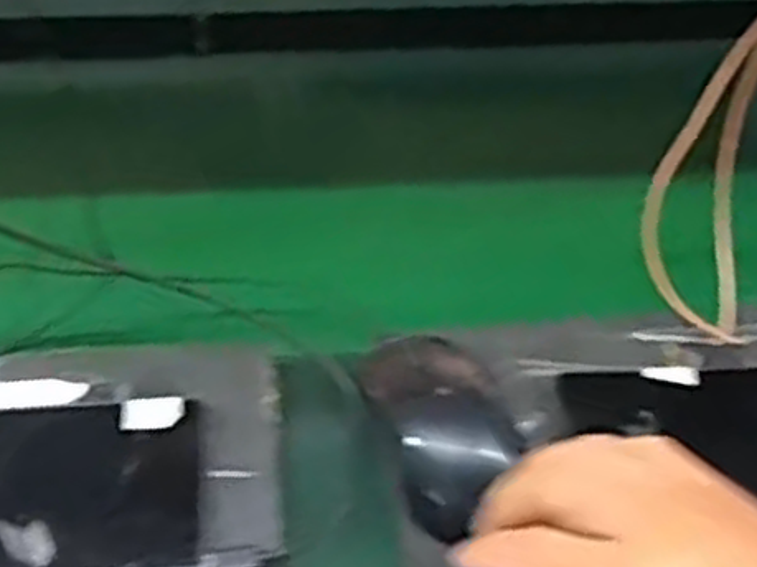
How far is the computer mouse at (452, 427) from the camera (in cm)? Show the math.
Endpoints: (390, 341), (465, 537)
True size ≈ 10.3 cm
Size in the image = sqrt((465 - 390)^2 + (537 - 341)^2) = 210 px
Focal length ≈ 1070 px
Depth = focal length * true size / size in the image = 1070 * 10.3 / 210 = 52.5 cm
